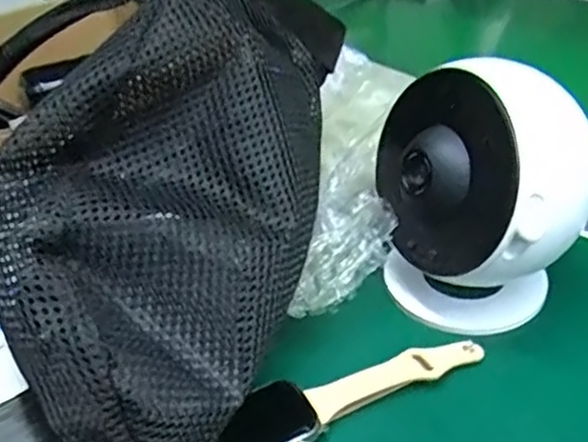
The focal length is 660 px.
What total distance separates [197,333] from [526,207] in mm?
143

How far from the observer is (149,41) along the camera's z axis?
0.278 m

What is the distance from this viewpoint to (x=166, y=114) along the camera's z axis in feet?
0.939

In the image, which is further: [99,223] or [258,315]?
[258,315]

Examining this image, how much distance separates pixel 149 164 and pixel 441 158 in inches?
5.12

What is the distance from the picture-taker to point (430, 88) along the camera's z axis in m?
0.321

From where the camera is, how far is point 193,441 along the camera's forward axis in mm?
249

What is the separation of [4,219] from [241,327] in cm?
9.6

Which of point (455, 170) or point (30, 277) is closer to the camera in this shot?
point (30, 277)

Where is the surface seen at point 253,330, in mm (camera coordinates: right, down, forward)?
(-16, 44, 265)

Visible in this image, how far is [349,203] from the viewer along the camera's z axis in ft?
1.161

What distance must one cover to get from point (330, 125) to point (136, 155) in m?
0.165

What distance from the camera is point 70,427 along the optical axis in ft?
0.756

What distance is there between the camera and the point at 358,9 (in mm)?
904

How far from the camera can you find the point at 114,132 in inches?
11.00

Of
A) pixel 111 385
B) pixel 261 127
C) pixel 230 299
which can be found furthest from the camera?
pixel 261 127

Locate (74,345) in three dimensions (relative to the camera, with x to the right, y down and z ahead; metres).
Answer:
(-0.075, 0.042, 0.227)

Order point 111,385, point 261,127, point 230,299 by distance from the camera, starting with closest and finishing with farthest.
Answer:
point 111,385 → point 230,299 → point 261,127

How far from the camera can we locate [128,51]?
0.906 ft

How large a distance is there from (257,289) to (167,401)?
57 mm

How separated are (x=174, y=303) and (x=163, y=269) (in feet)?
0.047

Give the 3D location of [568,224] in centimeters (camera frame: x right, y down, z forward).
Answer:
(12.2, 0.1, 29.2)

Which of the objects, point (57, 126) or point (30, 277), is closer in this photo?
point (30, 277)
